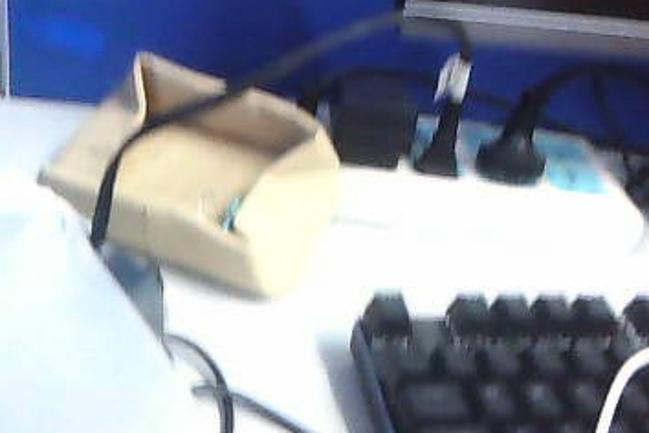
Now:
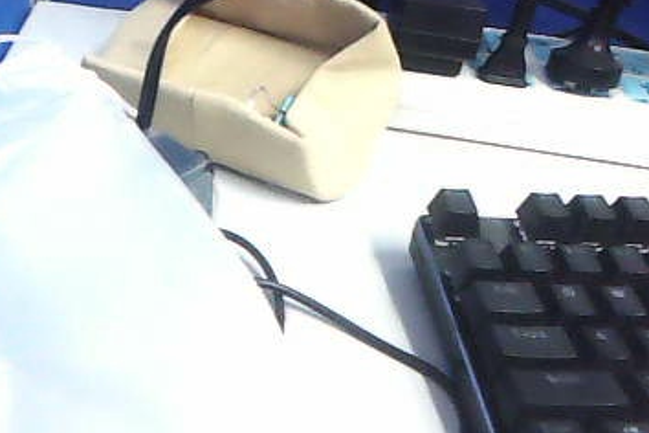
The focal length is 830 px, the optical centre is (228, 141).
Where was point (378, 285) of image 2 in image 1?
[322, 382]
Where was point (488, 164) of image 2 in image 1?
[423, 250]
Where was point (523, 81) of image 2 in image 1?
[455, 172]
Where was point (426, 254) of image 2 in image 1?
[364, 355]
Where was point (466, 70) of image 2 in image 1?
[402, 163]
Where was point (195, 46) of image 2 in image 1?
[149, 150]
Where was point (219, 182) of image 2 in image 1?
[171, 283]
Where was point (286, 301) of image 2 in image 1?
[235, 405]
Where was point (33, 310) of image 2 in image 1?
out of view
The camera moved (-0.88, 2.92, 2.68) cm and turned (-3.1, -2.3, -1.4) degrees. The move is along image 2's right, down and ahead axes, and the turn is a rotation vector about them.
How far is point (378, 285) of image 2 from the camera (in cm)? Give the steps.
Same point in image 1: (322, 382)
Lens distortion: small
Corrected for the turn = (322, 382) rotated by (3.1, 2.3, 1.4) degrees = (349, 338)
Parallax in y = 338 - 285 = 53 px
Pixels from centre = 338 - 141 = 197 px
Depth = (focal length * move down - pixels from centre * move ahead) / parallax = (830 * 2.92 - 197 * 2.68) / 53 = (2423.6 - 527.96) / 53 = 1895.64 / 53 = 35.8 cm
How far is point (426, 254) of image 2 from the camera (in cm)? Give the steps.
Same point in image 1: (364, 355)
Lens distortion: small
Corrected for the turn = (364, 355) rotated by (3.1, 2.3, 1.4) degrees = (392, 313)
Parallax in y = 313 - 254 = 59 px
Pixels from centre = 313 - 141 = 172 px
Depth = (focal length * move down - pixels from centre * move ahead) / parallax = (830 * 2.92 - 172 * 2.68) / 59 = (2423.6 - 460.96) / 59 = 1962.64 / 59 = 33.3 cm
